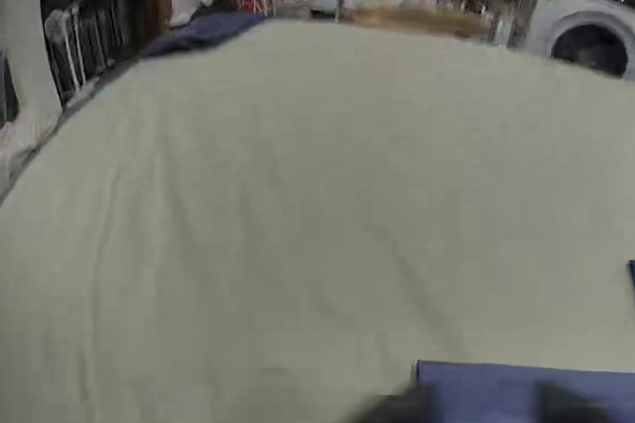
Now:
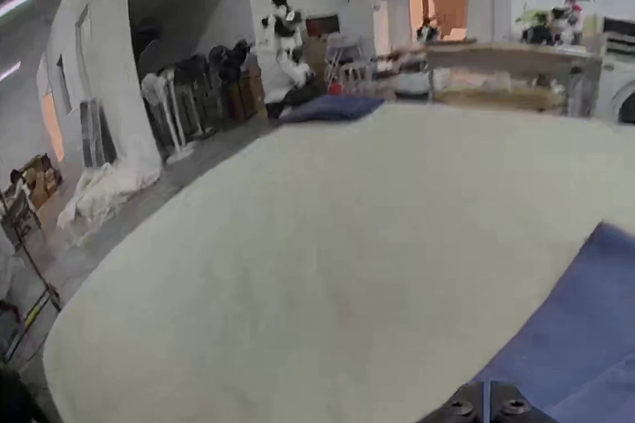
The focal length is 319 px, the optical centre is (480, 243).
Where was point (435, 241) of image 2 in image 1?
[229, 252]
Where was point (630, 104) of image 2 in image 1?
[567, 39]
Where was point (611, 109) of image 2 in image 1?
[544, 40]
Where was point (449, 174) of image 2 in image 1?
[289, 123]
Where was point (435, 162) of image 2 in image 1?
[279, 103]
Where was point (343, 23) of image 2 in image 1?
out of view
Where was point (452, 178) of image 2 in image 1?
[291, 130]
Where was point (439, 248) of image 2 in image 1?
[230, 267]
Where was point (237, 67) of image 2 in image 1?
out of view
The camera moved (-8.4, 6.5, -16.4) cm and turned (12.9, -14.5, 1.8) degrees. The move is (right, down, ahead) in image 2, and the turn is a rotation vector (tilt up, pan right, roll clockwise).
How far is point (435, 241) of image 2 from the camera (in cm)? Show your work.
Same point in image 1: (229, 252)
Lens distortion: too large to triangulate
Depth ≈ 40.2 cm
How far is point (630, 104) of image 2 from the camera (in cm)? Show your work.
Same point in image 1: (567, 39)
Lens distortion: too large to triangulate
Depth ≈ 133.7 cm
